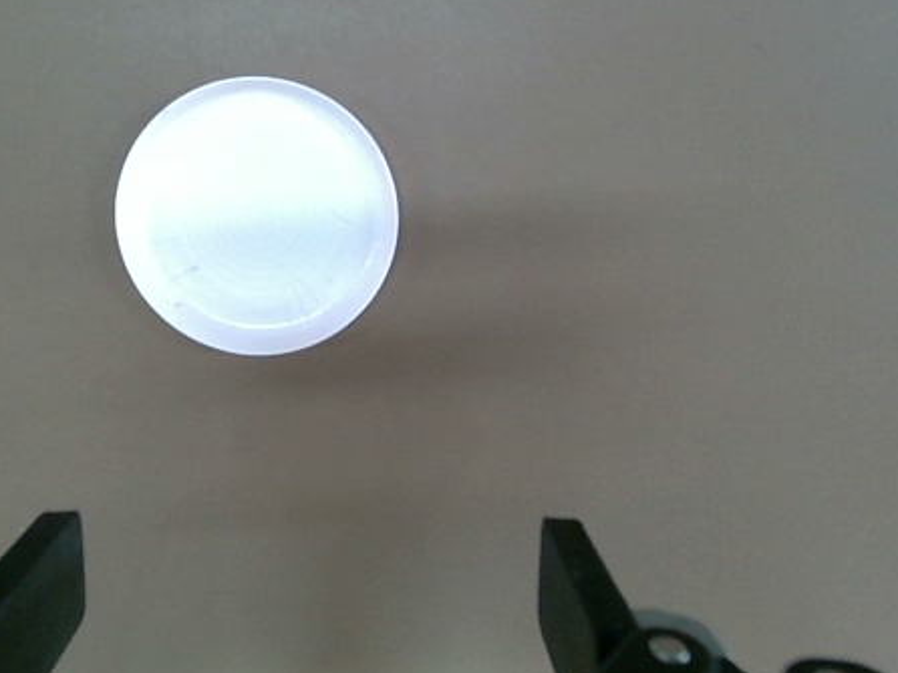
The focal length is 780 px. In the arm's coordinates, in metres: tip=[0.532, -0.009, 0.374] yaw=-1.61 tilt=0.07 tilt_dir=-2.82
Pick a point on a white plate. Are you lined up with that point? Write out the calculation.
White plate: pixel (256, 216)
Spot straight below the gripper: (334, 243)
Offset right in the picture: about -0.053 m
Offset up in the picture: about 0.019 m
Picture right, in the arm's axes = (cos(yaw), sin(yaw)) = (cos(-1.61), sin(-1.61)) = (-0.039, -0.999)
Picture up, in the arm's axes = (-sin(yaw), cos(yaw)) = (0.999, -0.039)
Move = offset right * picture right + offset up * picture up = -0.053 * (-0.039, -0.999) + 0.019 * (0.999, -0.039) = (0.021, 0.052) m
Target = tip + move = (0.532, -0.009) + (0.021, 0.052) = (0.553, 0.043) m
Length of the move = sqrt(0.021^2 + 0.052^2) = 0.056 m
Lined up (within 0.02 m)? 0.056 >= 0.02, so no
